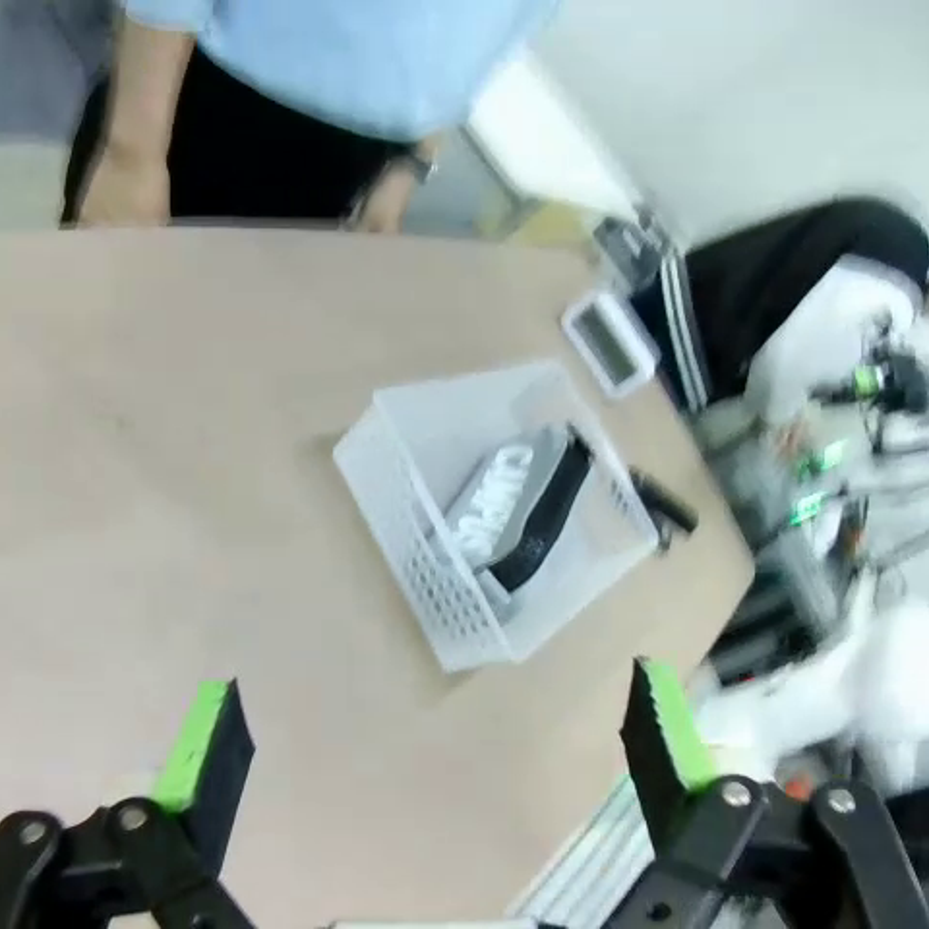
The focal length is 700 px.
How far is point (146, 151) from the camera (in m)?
0.539
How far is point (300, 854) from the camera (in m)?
0.384
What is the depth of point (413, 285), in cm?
71.5
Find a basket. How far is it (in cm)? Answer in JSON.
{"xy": [449, 415], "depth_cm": 62.1}
